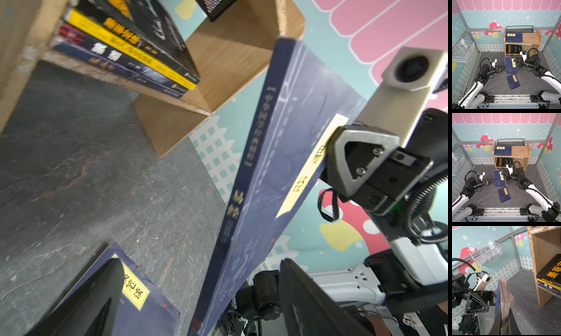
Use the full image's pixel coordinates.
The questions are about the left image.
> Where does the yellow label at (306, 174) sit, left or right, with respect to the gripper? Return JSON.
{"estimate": "right"}
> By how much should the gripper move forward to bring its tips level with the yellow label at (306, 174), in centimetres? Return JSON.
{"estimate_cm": 7.1}
